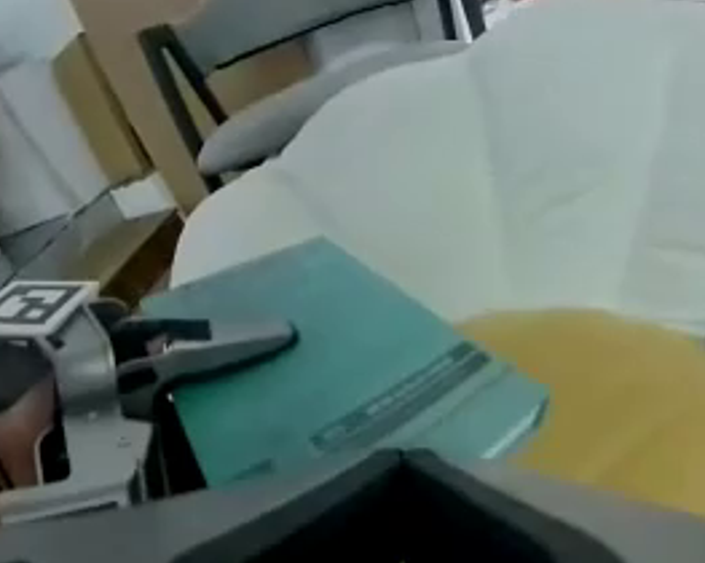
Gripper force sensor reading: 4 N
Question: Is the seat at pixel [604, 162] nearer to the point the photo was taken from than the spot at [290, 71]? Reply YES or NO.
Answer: YES.

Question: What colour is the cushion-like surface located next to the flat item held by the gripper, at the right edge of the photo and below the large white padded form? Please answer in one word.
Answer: Yellow

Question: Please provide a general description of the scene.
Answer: A gripper with a black-and-white square marker is holding a flat, rectangular teal item in the foreground. Behind it is a large, white, padded object with a yellow area in front of it. A grey chair with a dark frame and some brown, box-like shapes are visible in the background.

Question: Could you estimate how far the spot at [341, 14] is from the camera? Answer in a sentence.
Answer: The spot at [341, 14] lies at roughly 77.4 centimeters from the camera.

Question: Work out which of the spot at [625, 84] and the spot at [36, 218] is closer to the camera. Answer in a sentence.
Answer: For the spot at [625, 84] versus the spot at [36, 218], closer to the camera is the spot at [625, 84].

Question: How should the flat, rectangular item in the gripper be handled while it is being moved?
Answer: It should be held firmly and kept steady so that it neither slips nor bends.

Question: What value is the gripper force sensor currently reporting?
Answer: 4 N

